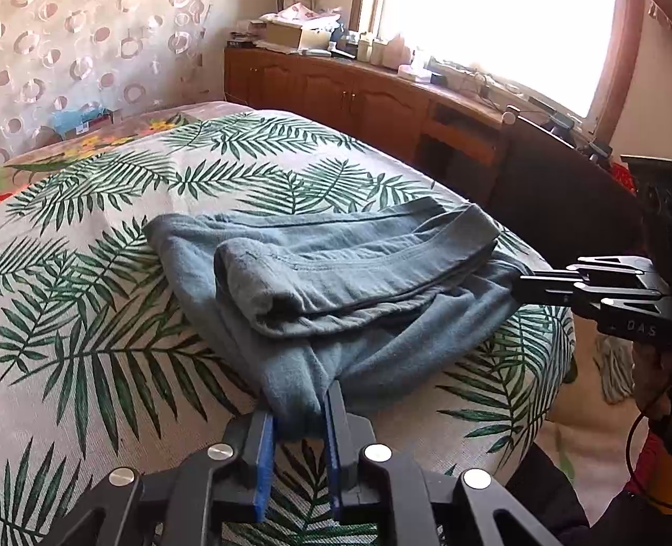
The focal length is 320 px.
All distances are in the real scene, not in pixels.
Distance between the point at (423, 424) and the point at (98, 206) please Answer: Around 29.2 centimeters
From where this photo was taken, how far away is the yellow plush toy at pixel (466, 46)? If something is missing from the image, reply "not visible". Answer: not visible
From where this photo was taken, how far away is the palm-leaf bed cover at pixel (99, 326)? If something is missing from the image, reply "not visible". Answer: Around 14.7 centimeters
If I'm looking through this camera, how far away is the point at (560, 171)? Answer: Around 58.1 centimeters
